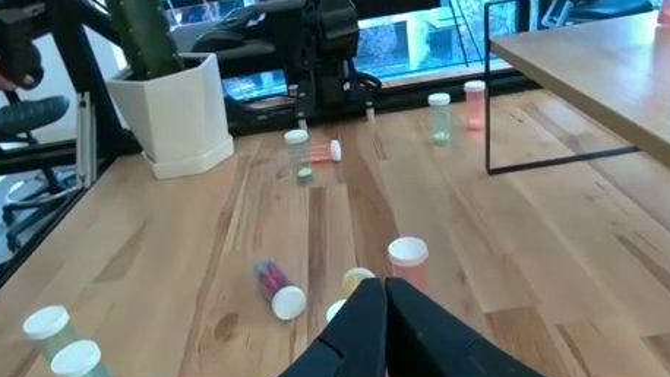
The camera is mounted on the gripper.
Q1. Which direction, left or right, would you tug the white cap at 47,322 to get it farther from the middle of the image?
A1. left

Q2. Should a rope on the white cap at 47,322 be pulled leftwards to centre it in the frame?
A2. no

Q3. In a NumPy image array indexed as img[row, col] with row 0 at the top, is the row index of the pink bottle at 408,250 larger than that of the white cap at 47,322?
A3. no

